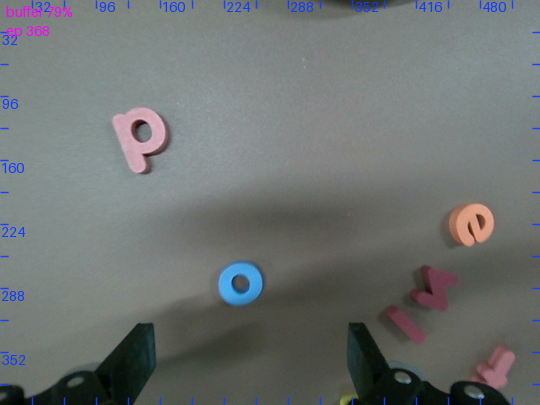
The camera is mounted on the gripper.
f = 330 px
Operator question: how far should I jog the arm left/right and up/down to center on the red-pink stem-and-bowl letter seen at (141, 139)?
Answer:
left: 6.1 centimeters; up: 9.7 centimeters
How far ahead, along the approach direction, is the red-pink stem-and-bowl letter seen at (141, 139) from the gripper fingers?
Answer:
2.1 centimeters
